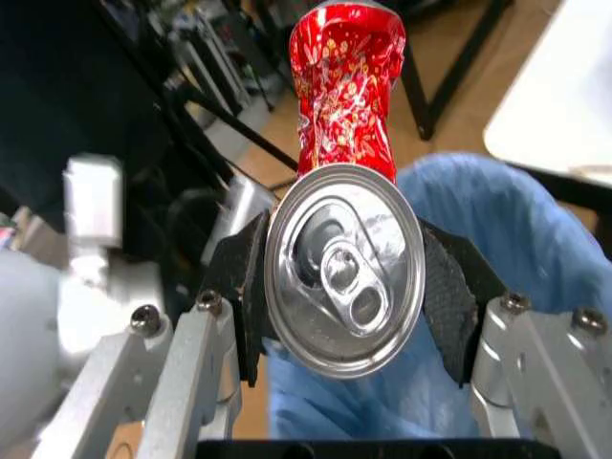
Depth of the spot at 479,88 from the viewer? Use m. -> 1.42
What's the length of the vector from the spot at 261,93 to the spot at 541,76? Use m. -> 2.54
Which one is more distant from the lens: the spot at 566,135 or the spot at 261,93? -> spot at 261,93
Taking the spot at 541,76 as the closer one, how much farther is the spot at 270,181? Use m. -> 1.69
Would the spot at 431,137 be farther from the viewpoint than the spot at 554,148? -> yep
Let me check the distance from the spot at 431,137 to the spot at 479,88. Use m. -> 0.27
